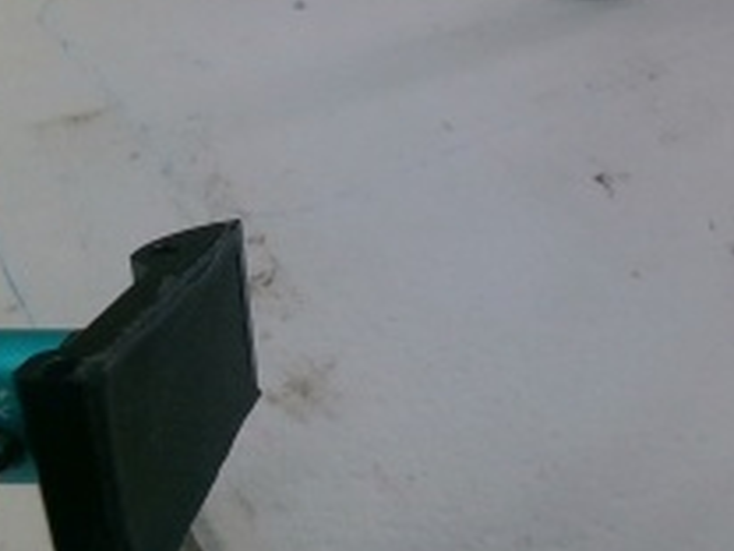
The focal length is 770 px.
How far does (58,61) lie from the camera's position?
291mm

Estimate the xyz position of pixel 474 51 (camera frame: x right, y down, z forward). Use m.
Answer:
(0.044, -0.091, 0.306)

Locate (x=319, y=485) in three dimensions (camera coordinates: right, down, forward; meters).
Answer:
(-0.010, 0.047, 0.174)

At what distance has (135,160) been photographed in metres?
0.25

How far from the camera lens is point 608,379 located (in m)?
0.19

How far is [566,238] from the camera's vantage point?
0.23 metres

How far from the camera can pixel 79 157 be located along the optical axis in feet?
0.83

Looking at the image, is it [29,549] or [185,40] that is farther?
[185,40]

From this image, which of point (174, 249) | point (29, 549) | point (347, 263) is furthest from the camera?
point (347, 263)

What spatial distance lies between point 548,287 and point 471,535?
0.08 m

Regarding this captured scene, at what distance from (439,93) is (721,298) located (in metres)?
0.13

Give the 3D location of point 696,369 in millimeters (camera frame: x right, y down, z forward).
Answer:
(88, 25, 195)

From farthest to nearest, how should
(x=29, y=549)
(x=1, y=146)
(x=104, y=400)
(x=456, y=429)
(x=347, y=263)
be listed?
1. (x=1, y=146)
2. (x=347, y=263)
3. (x=456, y=429)
4. (x=29, y=549)
5. (x=104, y=400)

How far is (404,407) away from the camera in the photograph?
0.19 metres

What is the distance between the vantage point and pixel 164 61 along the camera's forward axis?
29.3 cm

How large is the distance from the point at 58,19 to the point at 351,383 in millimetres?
209

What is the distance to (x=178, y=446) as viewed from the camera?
0.09 metres

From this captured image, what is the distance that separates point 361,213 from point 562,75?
0.11m

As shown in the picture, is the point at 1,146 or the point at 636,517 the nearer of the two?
the point at 636,517

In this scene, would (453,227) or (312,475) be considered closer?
(312,475)

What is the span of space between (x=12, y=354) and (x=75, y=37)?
0.25 metres

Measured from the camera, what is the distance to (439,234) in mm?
230

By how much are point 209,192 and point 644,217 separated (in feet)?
0.45
